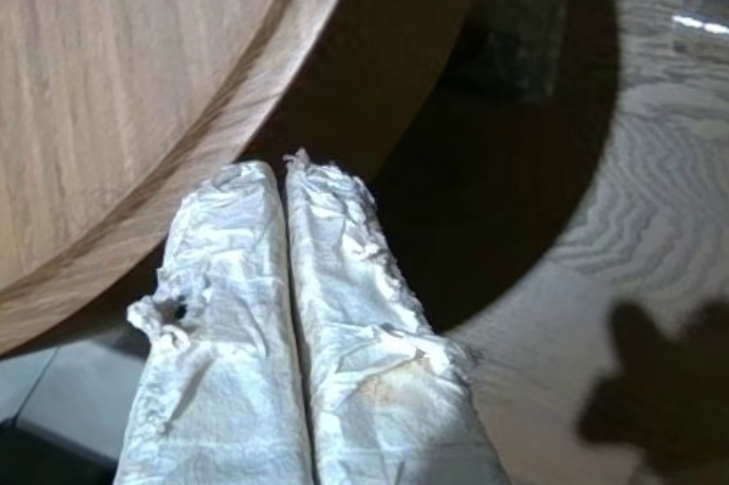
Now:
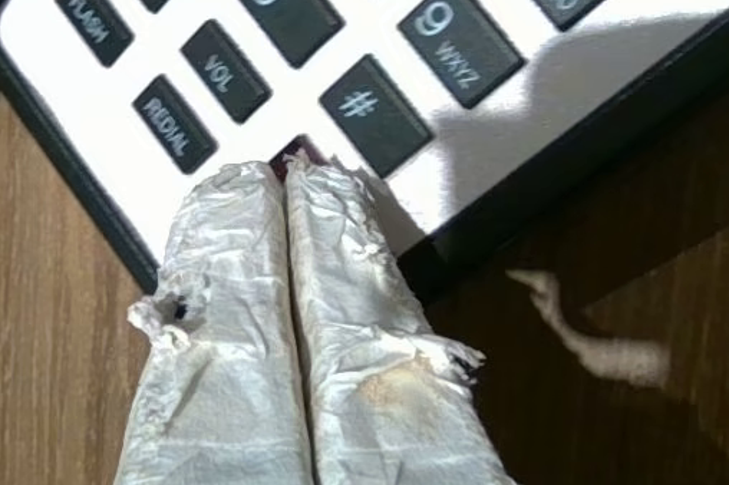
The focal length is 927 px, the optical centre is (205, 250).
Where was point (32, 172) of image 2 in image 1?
out of view
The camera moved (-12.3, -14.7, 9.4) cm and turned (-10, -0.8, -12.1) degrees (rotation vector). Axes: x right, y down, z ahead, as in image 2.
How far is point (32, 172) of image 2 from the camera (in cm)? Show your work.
Match in image 1: out of view, so can't triangulate
Depth ~ 20.1 cm
